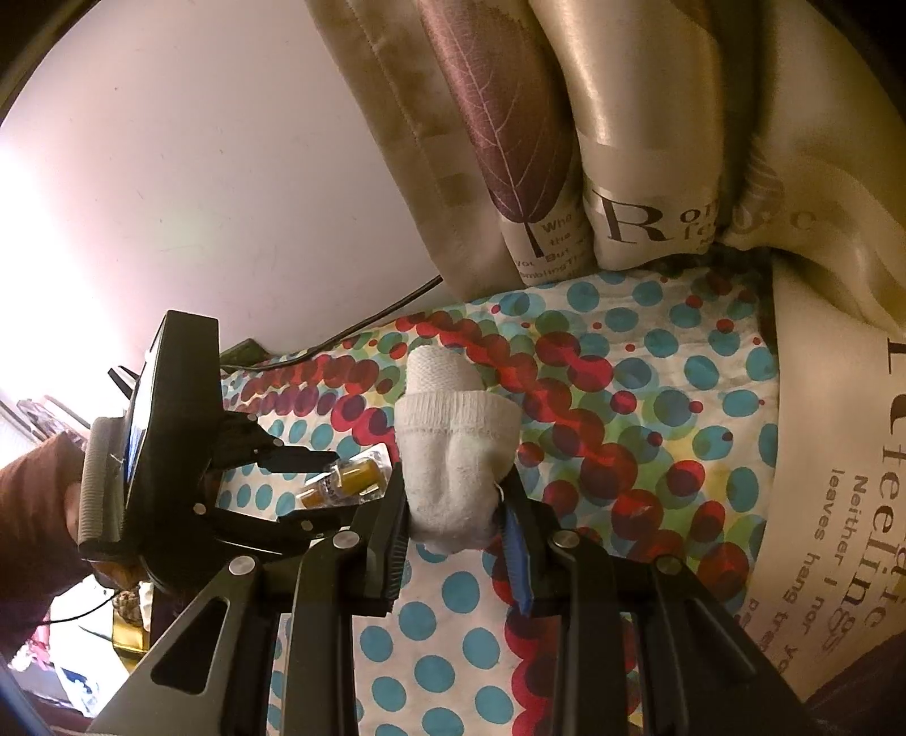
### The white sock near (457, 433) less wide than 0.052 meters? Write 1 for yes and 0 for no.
1

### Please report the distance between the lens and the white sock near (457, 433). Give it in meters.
Approximately 0.101 meters

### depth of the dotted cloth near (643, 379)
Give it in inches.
Approximately 7.5 inches

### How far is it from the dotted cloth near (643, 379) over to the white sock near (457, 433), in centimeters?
Approximately 14.6 centimeters

